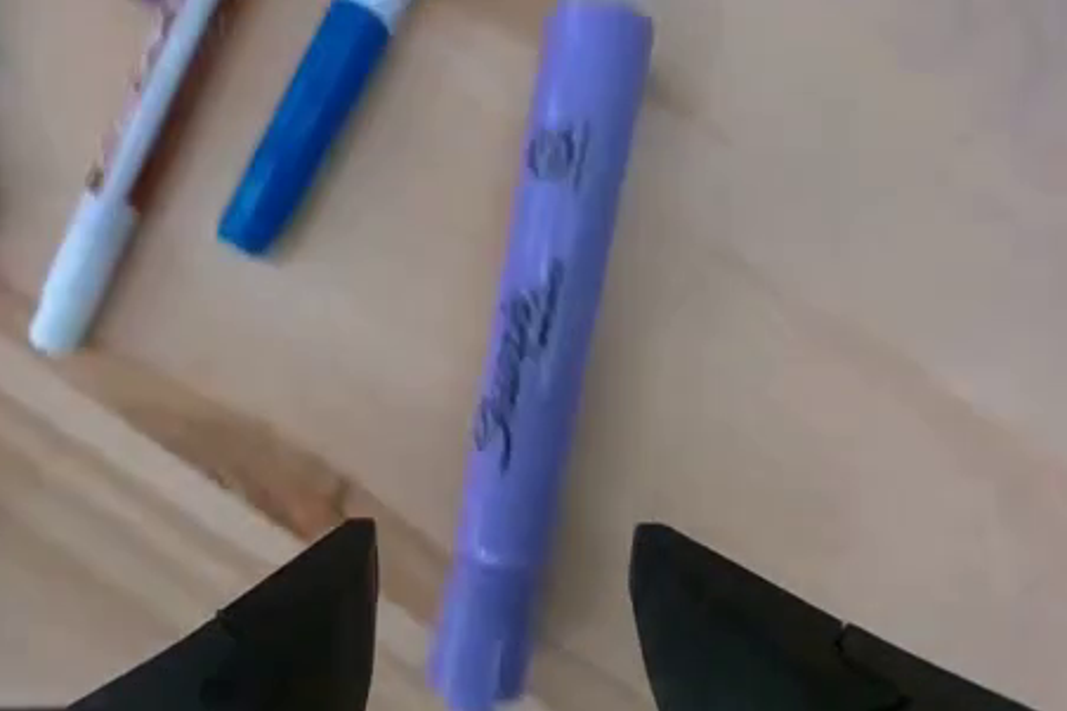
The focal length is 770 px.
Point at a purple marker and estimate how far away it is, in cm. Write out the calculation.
Position in the image: (532, 353)
Endpoints: (488, 347), (583, 366)
Apparent span = sqrt((583 - 488)^2 + (366 - 347)^2) = 97 px
Actual span: about 1.6 cm
Distance = focal length * actual span / apparent span = 770 * 1.6 / 97 = 12.7 cm
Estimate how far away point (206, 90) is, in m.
0.149
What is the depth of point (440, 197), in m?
0.145
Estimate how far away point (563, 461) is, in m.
0.135
